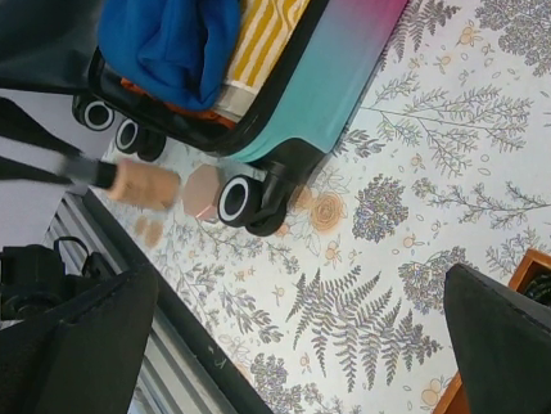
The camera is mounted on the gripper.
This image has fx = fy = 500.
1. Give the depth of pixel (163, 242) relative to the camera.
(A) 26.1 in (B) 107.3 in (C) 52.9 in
(A)
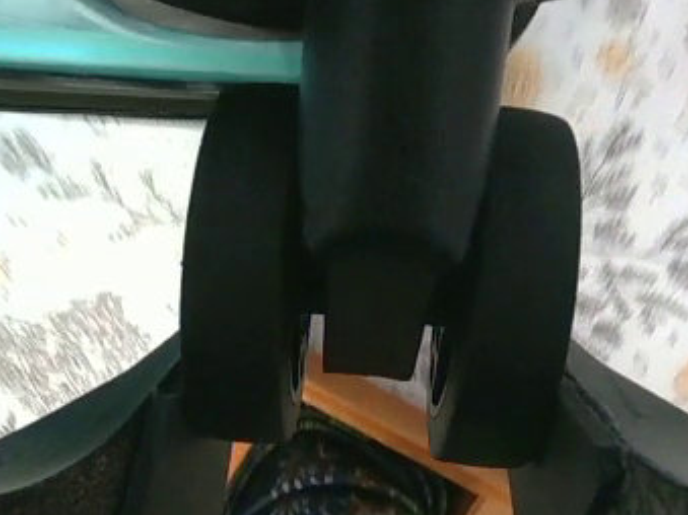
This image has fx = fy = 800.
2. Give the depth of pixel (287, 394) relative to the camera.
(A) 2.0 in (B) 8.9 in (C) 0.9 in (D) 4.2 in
(D)
